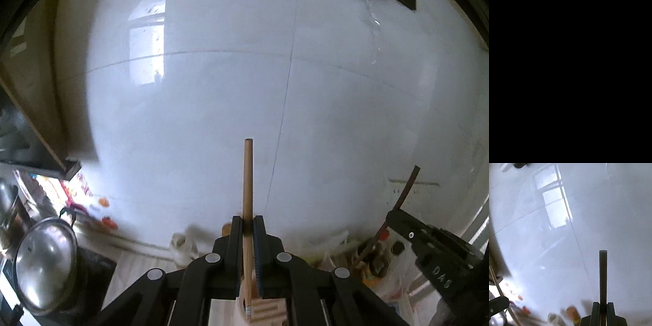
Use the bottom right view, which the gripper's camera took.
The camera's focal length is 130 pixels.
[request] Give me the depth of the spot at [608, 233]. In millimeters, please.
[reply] 260 millimeters
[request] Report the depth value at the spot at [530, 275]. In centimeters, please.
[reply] 41.7 centimeters
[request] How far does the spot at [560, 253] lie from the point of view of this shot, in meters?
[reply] 0.330 meters
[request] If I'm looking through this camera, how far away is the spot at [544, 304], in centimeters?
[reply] 45.1 centimeters
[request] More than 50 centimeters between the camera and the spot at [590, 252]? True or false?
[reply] False
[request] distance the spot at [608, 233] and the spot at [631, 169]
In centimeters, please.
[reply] 14.3 centimeters
